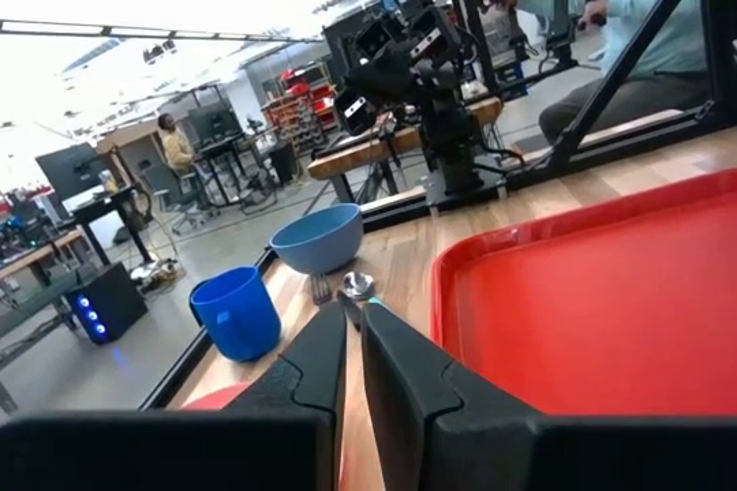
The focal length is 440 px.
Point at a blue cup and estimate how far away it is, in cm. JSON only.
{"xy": [231, 302], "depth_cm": 50.2}
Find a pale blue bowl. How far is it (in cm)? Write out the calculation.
Position in the image: (317, 244)
Endpoints: (280, 257), (362, 227)
Span in the image = √((362 − 280)² + (257 − 227)²) = 87 px
Actual span ≈ 13.4 cm
Distance from the camera = focal length × actual span ÷ span in the image = 440 × 13.4 ÷ 87 = 67.8 cm
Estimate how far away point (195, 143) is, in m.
5.242
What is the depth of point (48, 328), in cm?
348.2
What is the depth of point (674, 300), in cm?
34.4
